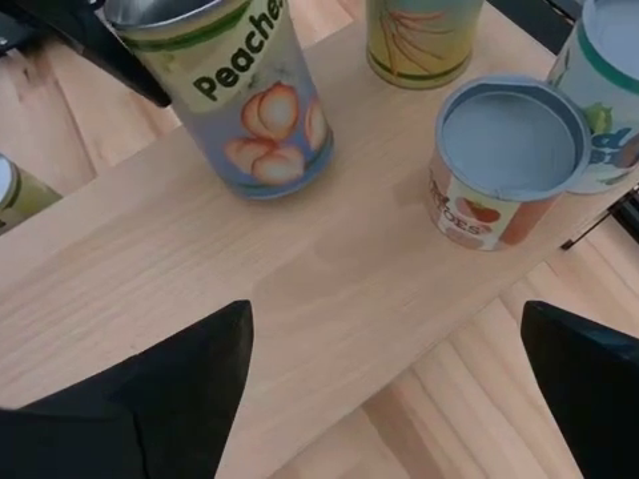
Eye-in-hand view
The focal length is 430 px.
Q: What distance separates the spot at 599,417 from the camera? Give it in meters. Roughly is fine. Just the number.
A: 0.08
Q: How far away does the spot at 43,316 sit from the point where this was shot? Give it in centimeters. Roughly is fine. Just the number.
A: 24
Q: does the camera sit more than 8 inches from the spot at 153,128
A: Yes.
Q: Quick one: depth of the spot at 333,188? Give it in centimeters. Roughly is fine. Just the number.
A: 25
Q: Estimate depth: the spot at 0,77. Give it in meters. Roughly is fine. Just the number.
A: 0.52
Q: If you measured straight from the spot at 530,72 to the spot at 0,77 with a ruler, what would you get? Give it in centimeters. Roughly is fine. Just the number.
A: 56
